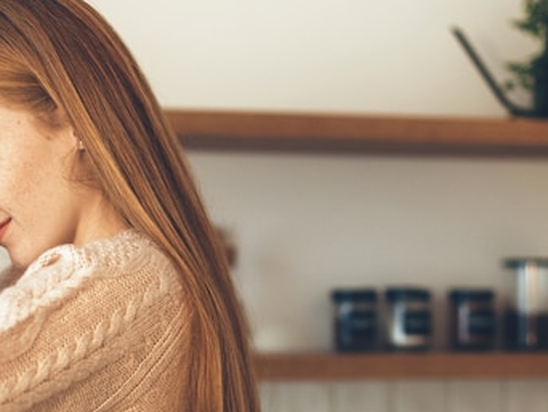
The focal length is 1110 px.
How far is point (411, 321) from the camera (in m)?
2.205
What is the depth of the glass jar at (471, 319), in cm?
224.0
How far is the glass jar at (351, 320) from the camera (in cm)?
221.5
